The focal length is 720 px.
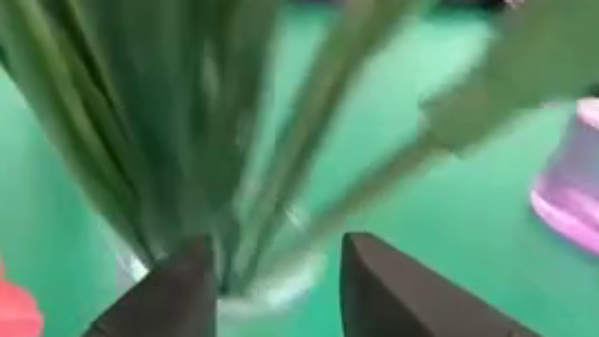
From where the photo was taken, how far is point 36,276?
1.035 feet

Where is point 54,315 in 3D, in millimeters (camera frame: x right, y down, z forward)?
(-107, 64, 301)

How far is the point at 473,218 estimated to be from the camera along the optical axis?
0.424 metres

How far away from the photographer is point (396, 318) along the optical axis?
82mm

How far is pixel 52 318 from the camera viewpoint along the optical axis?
11.80 inches

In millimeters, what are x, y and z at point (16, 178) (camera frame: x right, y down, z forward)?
(-152, 5, 367)

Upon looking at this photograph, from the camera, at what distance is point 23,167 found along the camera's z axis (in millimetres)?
374

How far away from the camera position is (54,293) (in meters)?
0.310

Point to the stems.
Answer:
[158, 87]

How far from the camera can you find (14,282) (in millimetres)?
309

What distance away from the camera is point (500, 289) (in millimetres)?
380

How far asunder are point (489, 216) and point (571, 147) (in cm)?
5.9
